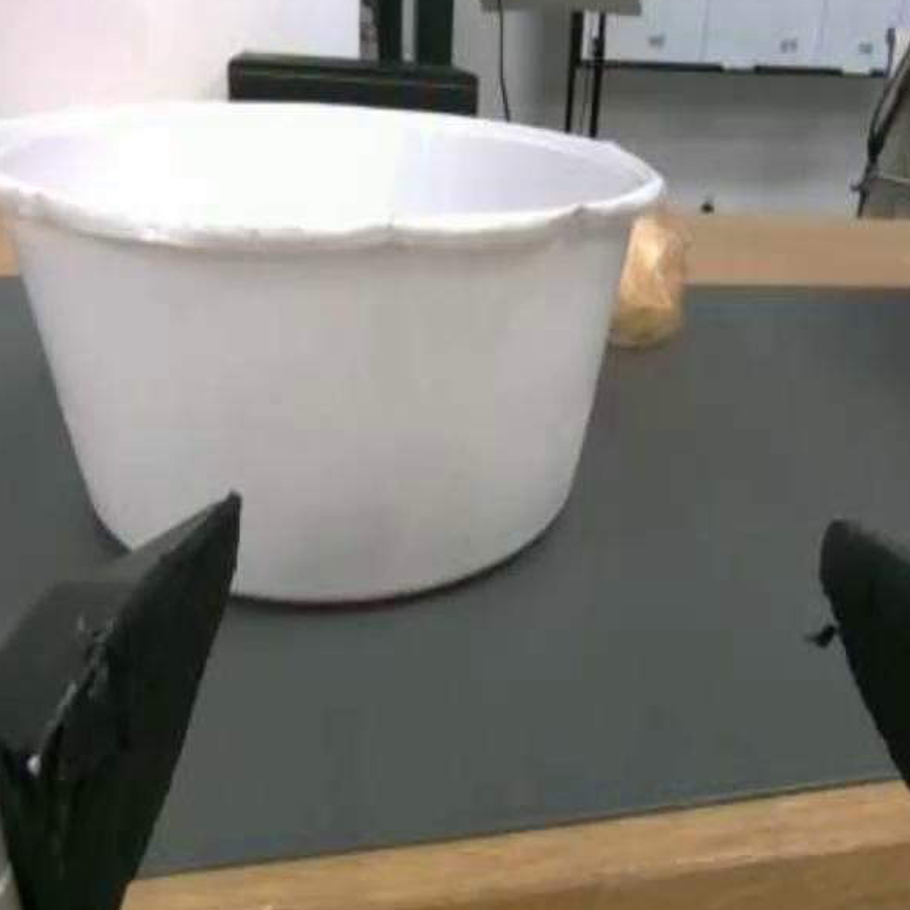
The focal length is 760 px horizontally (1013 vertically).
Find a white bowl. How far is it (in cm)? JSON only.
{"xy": [326, 312], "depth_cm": 19.8}
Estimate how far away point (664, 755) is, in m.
0.205
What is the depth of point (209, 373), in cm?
20.4
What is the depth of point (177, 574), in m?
0.107
